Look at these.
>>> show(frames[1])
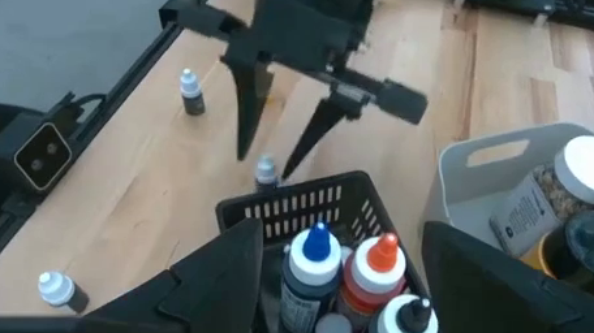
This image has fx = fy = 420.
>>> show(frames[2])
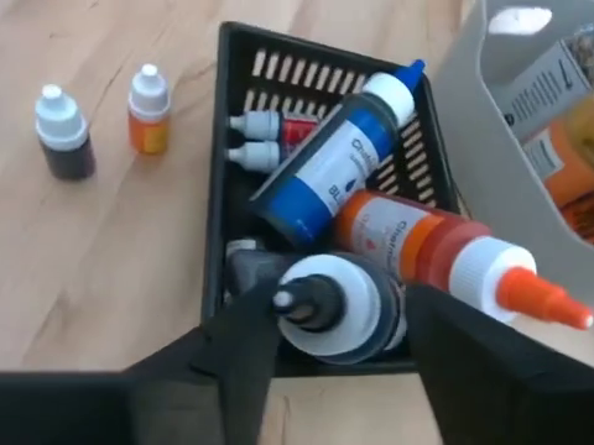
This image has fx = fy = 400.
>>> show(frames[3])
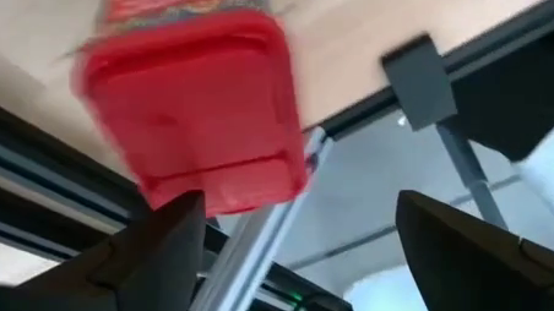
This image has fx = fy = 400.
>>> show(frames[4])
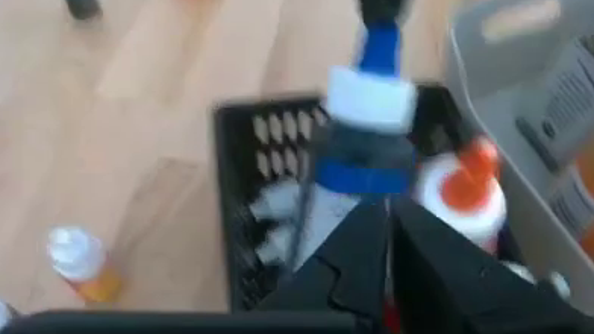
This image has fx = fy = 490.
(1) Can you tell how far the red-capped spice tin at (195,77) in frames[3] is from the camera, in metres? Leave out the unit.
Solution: 0.084
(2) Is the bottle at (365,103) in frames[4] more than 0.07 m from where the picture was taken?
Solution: Yes.
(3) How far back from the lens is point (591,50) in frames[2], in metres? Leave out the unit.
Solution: 0.223
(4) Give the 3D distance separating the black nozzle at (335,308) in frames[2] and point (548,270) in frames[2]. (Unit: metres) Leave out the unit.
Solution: 0.171
